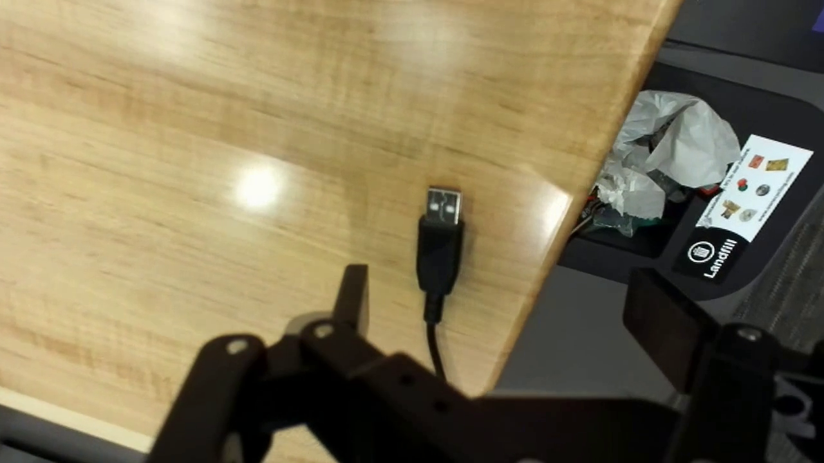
Measure the width of the plug from the image. (Unit: inches) 0.6 inches
which one is more distant the table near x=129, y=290 or the plug the table
The dark bin is how far from the camera? (Unit: inches) 22.4 inches
